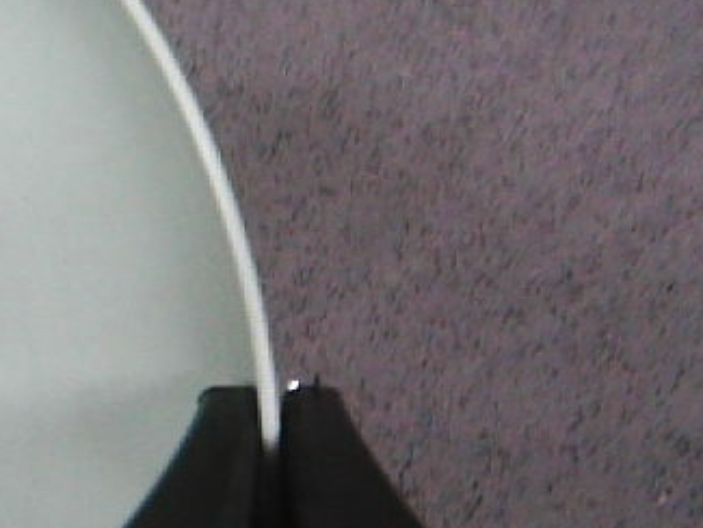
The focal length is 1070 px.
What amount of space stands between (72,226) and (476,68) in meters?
0.277

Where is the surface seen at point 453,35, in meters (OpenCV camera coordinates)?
(0.038, -0.085, 0.403)

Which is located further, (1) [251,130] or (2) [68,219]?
(1) [251,130]

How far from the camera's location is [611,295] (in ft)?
1.261

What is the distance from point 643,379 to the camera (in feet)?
1.236

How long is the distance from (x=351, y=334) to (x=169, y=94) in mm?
223

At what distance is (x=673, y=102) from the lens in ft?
1.379

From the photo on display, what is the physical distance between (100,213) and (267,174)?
0.219 meters

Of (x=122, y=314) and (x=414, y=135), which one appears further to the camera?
(x=414, y=135)

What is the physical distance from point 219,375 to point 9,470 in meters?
0.037

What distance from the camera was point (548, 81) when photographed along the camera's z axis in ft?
1.338

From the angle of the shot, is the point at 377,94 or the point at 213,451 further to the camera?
the point at 377,94

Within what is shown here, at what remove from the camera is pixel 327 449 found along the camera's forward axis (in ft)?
0.334

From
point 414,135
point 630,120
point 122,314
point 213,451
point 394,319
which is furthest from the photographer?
point 630,120

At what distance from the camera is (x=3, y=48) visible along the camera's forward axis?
146 mm

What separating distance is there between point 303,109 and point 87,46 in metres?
0.234

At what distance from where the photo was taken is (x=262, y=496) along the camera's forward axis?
104 mm

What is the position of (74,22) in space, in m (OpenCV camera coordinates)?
(-0.038, -0.033, 0.143)

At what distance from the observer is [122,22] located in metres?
0.139

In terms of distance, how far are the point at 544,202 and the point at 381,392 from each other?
0.096 meters

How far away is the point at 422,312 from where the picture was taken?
36.2 centimetres

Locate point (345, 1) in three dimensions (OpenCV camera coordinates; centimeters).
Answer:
(-0.2, -9.7, 39.5)

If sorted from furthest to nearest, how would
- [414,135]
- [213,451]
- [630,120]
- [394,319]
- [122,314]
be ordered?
[630,120] > [414,135] > [394,319] > [122,314] > [213,451]
